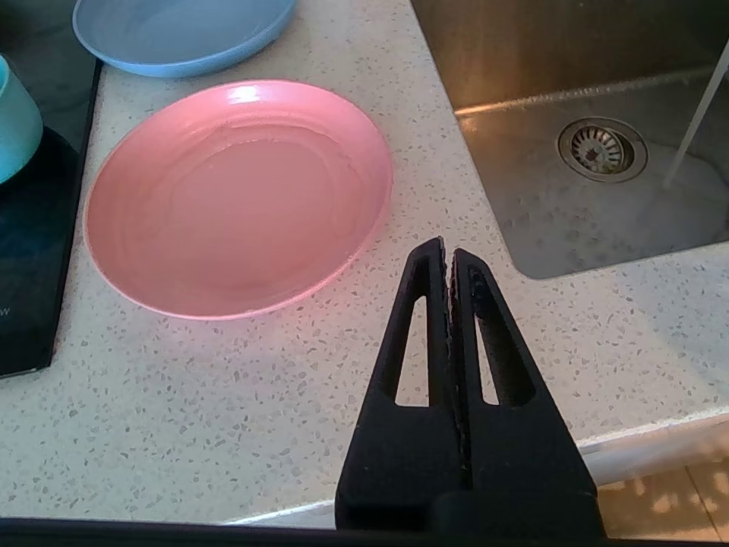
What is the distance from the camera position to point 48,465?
273mm

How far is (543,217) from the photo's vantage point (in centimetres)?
58.5

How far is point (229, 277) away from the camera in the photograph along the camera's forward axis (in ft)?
1.104

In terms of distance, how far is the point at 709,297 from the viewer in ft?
0.940

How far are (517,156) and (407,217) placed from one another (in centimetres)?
36.8

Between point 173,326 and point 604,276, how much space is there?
0.274m

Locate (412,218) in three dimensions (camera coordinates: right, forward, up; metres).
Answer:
(0.034, 0.343, 0.039)

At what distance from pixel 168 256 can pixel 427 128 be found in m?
0.216

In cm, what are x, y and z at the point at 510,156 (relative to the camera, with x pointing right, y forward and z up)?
(19.6, 64.7, 15.7)

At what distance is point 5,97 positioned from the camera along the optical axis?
37.2cm

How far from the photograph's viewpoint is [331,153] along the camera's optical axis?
379 millimetres

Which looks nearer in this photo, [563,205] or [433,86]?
[433,86]

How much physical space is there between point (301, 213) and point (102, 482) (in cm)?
20.3

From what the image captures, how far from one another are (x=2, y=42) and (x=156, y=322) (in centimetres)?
38.8

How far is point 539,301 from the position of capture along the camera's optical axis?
0.298 m

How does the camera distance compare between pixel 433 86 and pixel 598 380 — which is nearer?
pixel 598 380

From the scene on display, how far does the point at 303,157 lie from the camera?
38.4 cm

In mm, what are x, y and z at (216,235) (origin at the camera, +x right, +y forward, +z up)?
(-105, 359, 28)

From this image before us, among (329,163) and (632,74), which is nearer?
(329,163)

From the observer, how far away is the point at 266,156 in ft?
1.284

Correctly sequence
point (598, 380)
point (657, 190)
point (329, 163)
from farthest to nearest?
1. point (657, 190)
2. point (329, 163)
3. point (598, 380)

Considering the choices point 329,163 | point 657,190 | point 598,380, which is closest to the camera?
point 598,380

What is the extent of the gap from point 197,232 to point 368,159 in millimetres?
134
